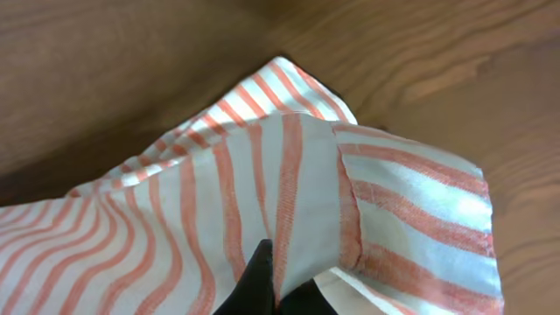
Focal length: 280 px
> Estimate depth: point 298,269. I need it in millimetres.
around 71 mm
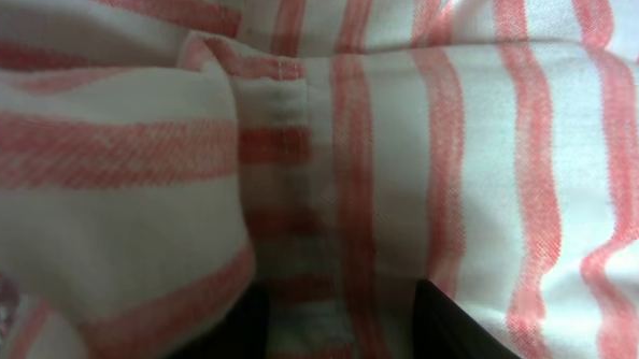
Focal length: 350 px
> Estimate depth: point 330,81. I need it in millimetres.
around 89 mm
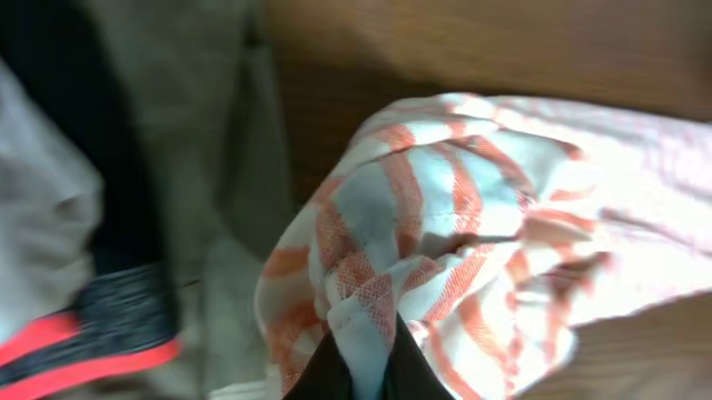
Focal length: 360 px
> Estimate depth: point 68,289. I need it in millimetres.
around 135 mm
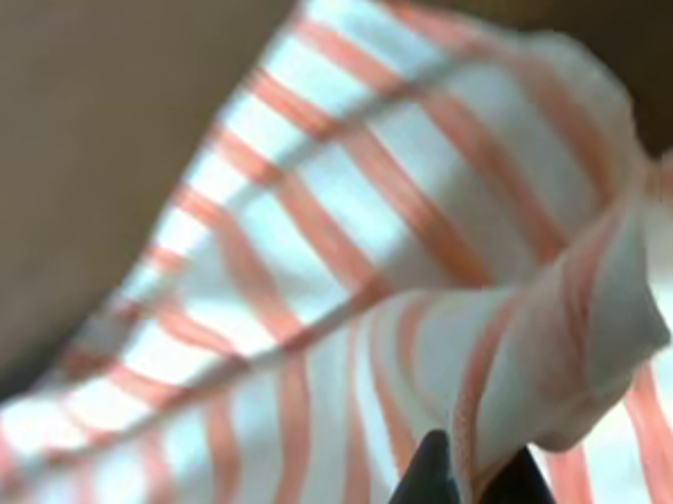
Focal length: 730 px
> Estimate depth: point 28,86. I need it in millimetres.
around 283 mm
